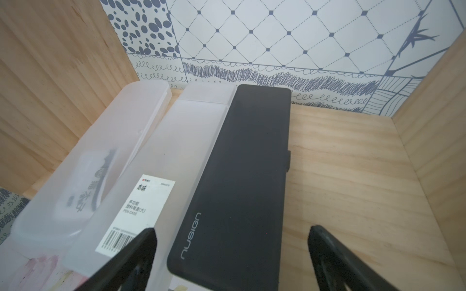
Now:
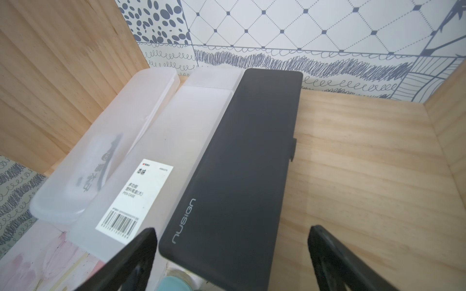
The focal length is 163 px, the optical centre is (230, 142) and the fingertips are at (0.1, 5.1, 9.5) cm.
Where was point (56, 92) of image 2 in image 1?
[42, 105]
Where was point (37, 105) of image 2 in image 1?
[19, 120]
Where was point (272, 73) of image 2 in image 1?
[263, 90]
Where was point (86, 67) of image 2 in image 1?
[75, 79]
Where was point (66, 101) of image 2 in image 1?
[52, 116]
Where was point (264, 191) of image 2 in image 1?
[266, 200]
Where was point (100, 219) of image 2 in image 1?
[100, 240]
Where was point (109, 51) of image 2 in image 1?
[99, 63]
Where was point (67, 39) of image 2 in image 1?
[56, 51]
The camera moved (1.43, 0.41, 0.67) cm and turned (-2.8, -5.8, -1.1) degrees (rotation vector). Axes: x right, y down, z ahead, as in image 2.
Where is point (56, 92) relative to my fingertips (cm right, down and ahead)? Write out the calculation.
Same point in image 1: (42, 105)
Lens distortion: small
With the camera's turn undone = (42, 105) rotated by (2.8, 5.8, 1.1) degrees = (75, 98)
Disparity in x = 75 − 56 = 19 px
Pixels from centre = 75 − 230 = -155 px
Depth = (focal length × move right − pixels from centre × move ahead) ÷ disparity = (163 × 1.43 − (-155) × 0.67) ÷ 19 = (233.09 − (-103.85)) ÷ 19 = 336.94 ÷ 19 = 17.7 cm
Right of the camera ≈ -18.9 cm
Down from the camera ≈ -5.1 cm
Offset = (right, down, depth) − fingertips = (-18.9, -5.1, 17.7) − (0.1, 5.1, 9.5) = (-19.0, -10.2, 8.2) cm
Is that point where the fingertips would close? no
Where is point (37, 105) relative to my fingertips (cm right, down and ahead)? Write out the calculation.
Same point in image 1: (19, 120)
Lens distortion: small
With the camera's turn undone = (19, 120) rotated by (2.8, 5.8, 1.1) degrees = (57, 111)
Disparity in x = 57 − 37 = 20 px
Pixels from centre = 57 − 230 = -173 px
Depth = (focal length × move right − pixels from centre × move ahead) ÷ disparity = (163 × 1.43 − (-173) × 0.67) ÷ 20 = (233.09 − (-115.91)) ÷ 20 = 349 ÷ 20 = 17.4 cm
Right of the camera ≈ -20.7 cm
Down from the camera ≈ -3.6 cm
Offset = (right, down, depth) − fingertips = (-20.7, -3.6, 17.4) − (0.1, 5.1, 9.5) = (-20.8, -8.7, 7.9) cm
Is that point where the fingertips would close? no
